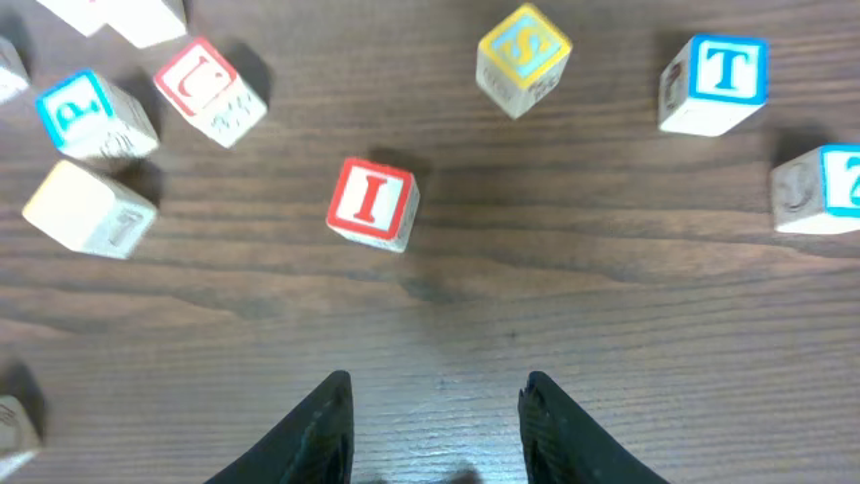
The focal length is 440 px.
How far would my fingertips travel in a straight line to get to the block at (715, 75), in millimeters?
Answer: 176 mm away.
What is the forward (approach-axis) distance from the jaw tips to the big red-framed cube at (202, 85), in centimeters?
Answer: About 13.3 cm.
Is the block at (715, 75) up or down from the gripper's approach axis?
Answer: Shift up.
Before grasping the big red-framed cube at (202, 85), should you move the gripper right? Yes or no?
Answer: no
